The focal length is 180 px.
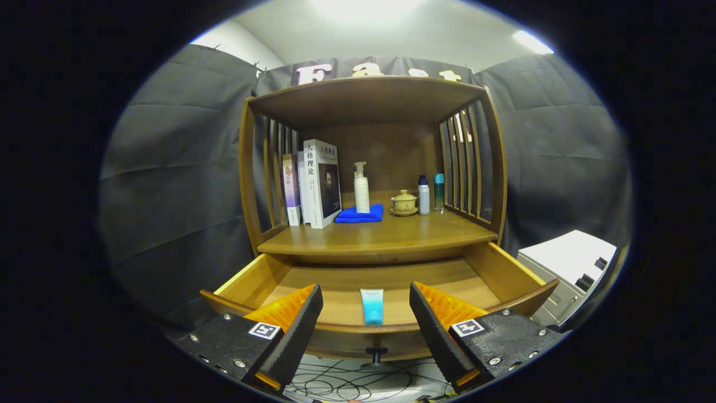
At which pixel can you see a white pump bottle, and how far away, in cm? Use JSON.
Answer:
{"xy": [362, 189], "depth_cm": 55.5}

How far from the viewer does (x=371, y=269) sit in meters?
0.444

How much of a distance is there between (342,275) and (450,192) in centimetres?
46.2

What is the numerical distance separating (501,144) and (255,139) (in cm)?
112.4

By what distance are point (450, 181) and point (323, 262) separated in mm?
519

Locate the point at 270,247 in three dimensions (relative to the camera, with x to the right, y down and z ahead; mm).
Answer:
(-197, 94, 348)

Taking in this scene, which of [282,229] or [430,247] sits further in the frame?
[282,229]

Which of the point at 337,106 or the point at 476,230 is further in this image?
the point at 337,106

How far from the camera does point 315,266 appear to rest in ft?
1.547

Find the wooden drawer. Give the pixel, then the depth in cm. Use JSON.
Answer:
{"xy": [503, 274], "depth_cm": 24.6}

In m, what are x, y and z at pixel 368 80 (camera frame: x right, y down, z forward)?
(0.011, -0.293, 0.277)

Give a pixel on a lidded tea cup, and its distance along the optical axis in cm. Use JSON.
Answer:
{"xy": [404, 202], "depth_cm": 53.6}

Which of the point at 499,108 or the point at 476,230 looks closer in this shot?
the point at 476,230

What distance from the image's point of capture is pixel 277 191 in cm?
46.5

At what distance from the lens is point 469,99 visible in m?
0.327

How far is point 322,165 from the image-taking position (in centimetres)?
48.1

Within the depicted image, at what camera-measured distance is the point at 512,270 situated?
22.1 centimetres

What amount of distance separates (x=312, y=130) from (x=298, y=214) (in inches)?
14.46

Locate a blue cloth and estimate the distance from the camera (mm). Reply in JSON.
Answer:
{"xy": [355, 217], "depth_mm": 528}

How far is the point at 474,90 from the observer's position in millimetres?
269

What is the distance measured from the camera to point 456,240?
0.322m

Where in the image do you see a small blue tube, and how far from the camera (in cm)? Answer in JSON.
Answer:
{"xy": [372, 307], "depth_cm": 28.5}
